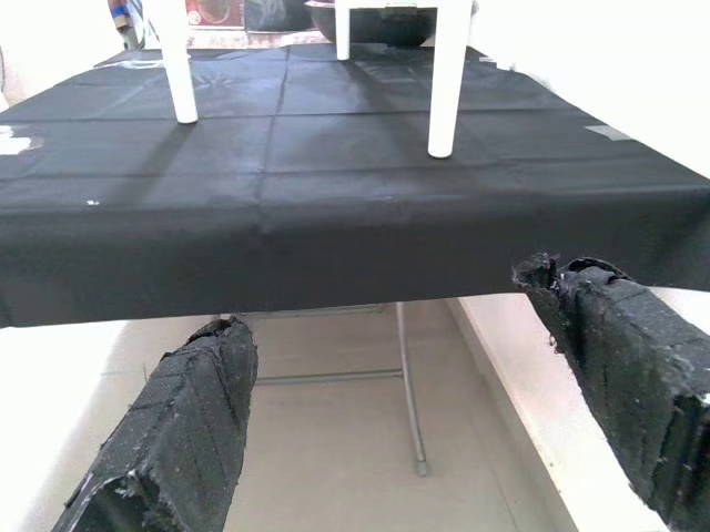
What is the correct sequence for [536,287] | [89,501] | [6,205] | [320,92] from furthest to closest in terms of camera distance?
[320,92] > [6,205] > [536,287] > [89,501]

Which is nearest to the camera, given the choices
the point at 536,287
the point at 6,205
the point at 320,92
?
the point at 536,287

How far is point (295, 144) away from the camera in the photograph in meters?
0.528

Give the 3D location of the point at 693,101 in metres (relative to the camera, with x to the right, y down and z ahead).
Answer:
(0.346, -0.166, 0.466)

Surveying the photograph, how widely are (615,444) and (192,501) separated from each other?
7.1 centimetres

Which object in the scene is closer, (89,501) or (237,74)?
(89,501)

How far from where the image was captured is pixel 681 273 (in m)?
0.453

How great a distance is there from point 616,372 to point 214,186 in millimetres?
412

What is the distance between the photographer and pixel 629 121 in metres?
0.541

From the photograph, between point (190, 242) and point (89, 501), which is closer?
point (89, 501)

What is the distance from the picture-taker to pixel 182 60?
0.552 meters

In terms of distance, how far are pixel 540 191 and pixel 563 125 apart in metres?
0.213

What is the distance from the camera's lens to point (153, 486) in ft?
0.200

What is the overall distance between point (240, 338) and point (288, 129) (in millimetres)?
518

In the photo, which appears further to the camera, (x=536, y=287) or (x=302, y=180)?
(x=302, y=180)

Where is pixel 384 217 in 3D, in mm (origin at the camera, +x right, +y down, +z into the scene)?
(24, -41, 419)

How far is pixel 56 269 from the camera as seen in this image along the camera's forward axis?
0.411 metres

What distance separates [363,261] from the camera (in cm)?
43.7

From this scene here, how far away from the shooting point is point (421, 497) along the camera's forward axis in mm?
877

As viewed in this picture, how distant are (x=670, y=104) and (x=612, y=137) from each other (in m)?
0.073

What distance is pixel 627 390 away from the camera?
7.4 centimetres

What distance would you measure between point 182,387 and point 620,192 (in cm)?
47.8

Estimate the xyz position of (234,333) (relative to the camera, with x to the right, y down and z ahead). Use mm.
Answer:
(-26, 15, 95)
